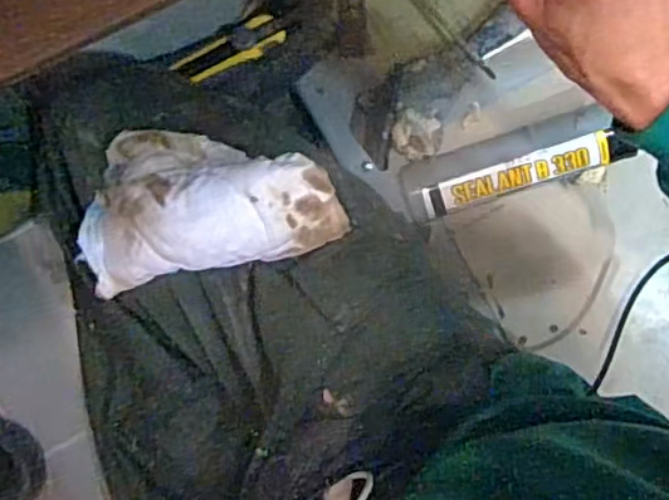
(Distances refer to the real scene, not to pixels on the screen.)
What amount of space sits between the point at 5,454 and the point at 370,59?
44.7cm

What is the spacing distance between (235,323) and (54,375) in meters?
0.230

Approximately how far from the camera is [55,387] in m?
0.683

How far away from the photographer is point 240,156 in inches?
20.29

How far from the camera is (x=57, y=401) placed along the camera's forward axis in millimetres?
684

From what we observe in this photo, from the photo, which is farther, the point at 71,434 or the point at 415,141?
the point at 71,434

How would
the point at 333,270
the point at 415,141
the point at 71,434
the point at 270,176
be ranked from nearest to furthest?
the point at 270,176 < the point at 333,270 < the point at 415,141 < the point at 71,434

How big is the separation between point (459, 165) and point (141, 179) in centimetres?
24.9

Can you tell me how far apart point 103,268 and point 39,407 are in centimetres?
21.9

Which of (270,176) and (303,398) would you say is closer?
(270,176)

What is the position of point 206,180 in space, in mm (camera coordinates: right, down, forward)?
(-80, -46, 478)

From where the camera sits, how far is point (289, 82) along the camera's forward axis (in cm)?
62.2

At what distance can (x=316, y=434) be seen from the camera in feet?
1.667

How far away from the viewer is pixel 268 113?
0.619 meters

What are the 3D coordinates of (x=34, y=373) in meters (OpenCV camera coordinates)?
(-0.250, 0.102, 0.674)

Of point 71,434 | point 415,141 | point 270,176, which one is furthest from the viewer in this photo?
point 71,434

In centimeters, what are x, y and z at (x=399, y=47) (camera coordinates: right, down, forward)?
(5.7, -18.0, 62.2)

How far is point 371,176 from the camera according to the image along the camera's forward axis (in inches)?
23.98

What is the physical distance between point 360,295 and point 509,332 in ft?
0.656

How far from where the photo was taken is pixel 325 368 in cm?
50.7

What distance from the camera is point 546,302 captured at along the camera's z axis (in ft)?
2.136

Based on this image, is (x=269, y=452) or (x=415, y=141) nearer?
(x=269, y=452)

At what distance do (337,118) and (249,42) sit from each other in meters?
0.097
